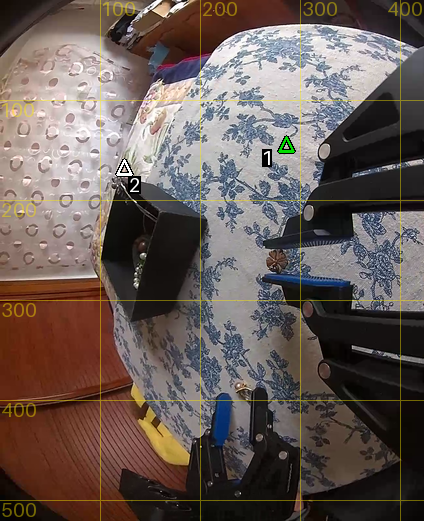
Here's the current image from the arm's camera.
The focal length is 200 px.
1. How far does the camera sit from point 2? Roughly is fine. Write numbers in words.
One hundred one centimetres
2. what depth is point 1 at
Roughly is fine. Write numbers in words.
Fourteen centimetres
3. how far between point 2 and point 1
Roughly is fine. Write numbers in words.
One hundred seventeen centimetres
